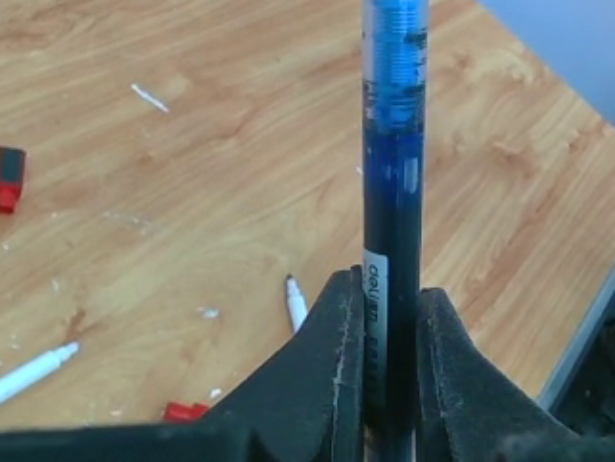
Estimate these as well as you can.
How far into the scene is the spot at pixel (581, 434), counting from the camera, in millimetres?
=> About 445 millimetres.
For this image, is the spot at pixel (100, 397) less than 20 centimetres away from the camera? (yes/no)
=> No
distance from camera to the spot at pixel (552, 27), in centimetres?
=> I'd estimate 72.5 centimetres.
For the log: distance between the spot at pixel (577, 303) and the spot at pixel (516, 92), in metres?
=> My estimate is 0.213 metres.
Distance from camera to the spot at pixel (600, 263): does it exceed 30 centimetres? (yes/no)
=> Yes
